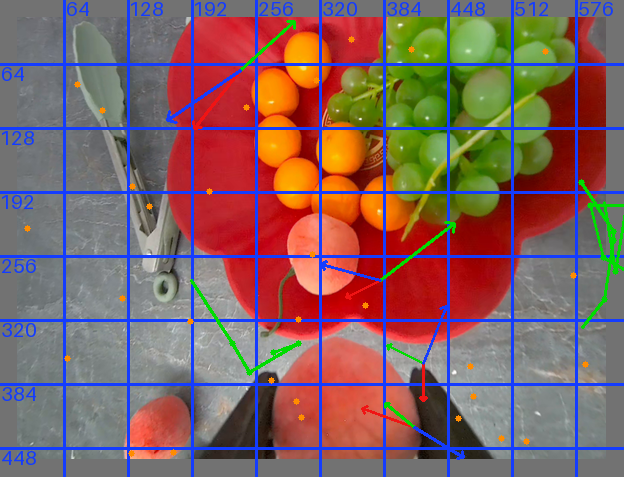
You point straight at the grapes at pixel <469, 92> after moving 0.054 meters to the right and 0.076 meters up.
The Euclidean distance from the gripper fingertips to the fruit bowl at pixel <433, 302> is 0.073 meters.
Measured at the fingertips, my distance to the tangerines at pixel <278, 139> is 0.149 meters.
